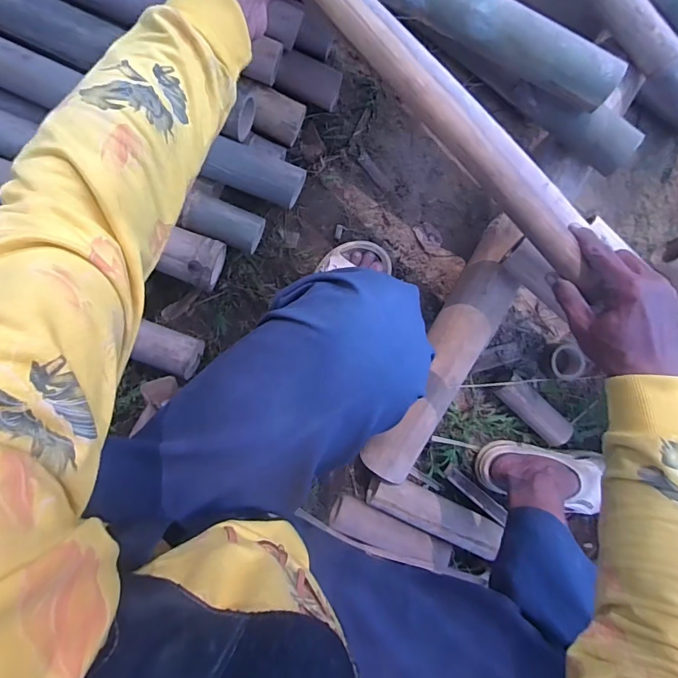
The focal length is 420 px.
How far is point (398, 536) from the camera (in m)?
0.713
